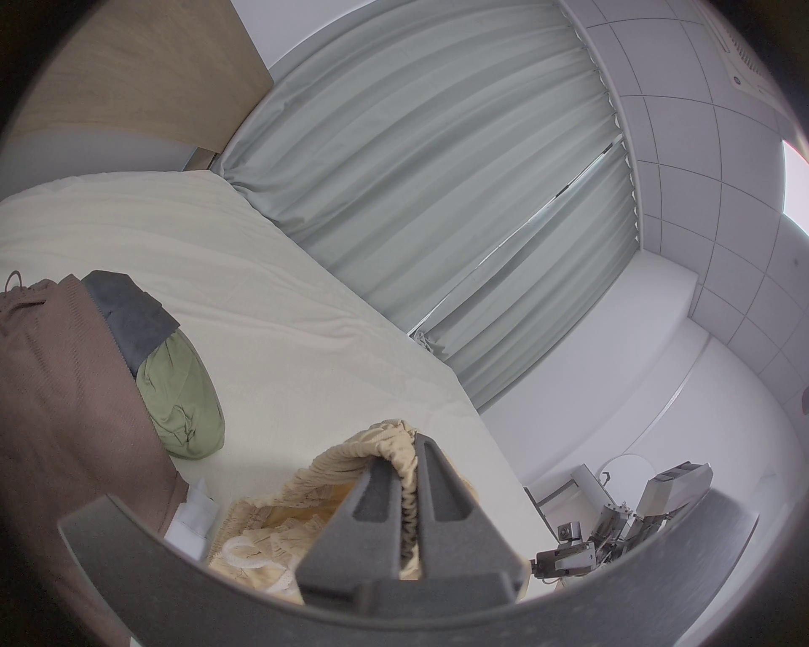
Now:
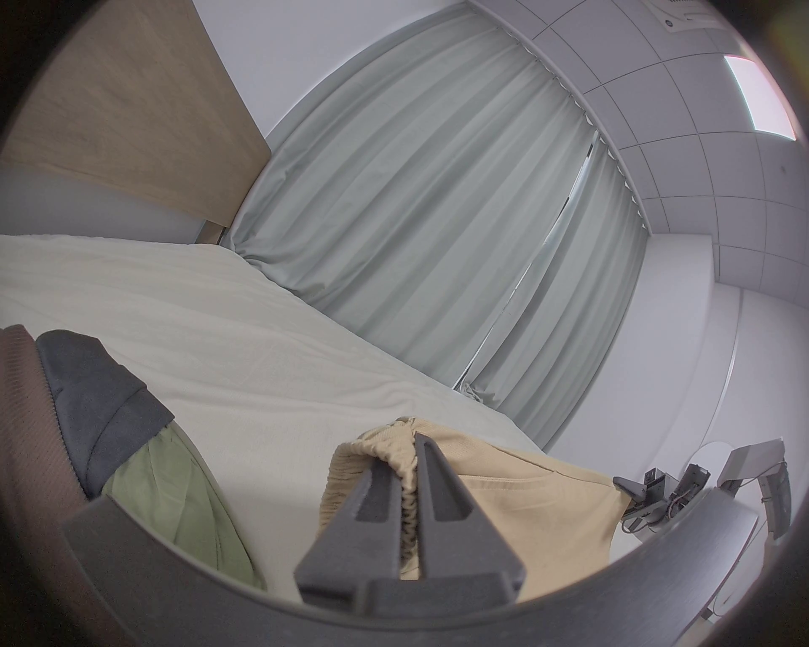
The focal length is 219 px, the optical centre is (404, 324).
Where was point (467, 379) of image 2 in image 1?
[422, 329]
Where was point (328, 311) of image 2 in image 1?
[304, 244]
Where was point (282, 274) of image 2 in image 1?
[266, 204]
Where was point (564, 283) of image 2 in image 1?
[535, 265]
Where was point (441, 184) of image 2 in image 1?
[439, 142]
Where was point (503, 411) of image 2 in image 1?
[450, 365]
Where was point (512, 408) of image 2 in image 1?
[458, 364]
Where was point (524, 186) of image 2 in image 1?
[524, 163]
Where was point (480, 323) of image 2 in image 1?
[444, 281]
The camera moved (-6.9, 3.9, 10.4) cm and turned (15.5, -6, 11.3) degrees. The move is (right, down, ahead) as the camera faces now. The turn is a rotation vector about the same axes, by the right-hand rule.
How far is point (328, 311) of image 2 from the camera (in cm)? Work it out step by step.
Same point in image 1: (304, 244)
Lens distortion: too large to triangulate
Depth by eye ≈ 98.5 cm
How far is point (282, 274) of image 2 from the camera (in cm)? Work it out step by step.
Same point in image 1: (266, 204)
Lens distortion: too large to triangulate
Depth by eye ≈ 87.5 cm
